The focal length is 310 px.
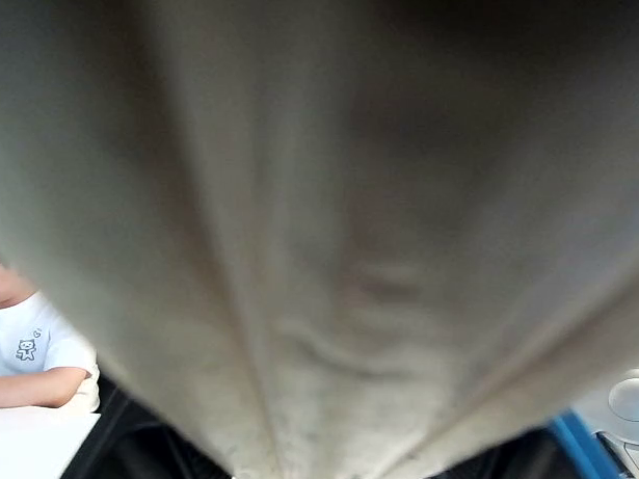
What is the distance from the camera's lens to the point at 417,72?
8.1 centimetres

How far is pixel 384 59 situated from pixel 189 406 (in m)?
0.088

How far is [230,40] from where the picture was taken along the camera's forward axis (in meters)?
0.080

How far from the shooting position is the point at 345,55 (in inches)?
3.13

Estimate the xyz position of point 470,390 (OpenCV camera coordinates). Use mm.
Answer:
(24, 24, 49)

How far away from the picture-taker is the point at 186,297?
2.27 inches

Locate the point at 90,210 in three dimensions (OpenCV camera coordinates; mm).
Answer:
(-61, -8, 86)

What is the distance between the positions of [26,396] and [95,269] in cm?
107.7

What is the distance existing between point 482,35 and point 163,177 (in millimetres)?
86

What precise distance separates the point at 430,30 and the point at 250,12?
0.042m

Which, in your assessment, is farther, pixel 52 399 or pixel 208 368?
pixel 52 399

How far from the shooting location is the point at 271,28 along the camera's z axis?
0.079 meters

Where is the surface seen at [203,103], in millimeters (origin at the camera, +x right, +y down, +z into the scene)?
(-29, -34, 84)

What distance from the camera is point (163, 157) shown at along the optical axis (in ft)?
0.270

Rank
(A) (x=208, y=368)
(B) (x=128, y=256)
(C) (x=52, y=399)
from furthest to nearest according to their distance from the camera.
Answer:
(C) (x=52, y=399), (B) (x=128, y=256), (A) (x=208, y=368)

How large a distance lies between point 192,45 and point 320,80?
0.032m

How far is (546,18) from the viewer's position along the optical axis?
0.079 m

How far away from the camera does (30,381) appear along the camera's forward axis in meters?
0.820

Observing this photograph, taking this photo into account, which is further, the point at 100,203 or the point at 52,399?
the point at 52,399

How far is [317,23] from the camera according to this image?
78mm

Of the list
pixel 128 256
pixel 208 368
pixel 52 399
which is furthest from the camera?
pixel 52 399

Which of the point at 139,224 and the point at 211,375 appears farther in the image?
the point at 139,224
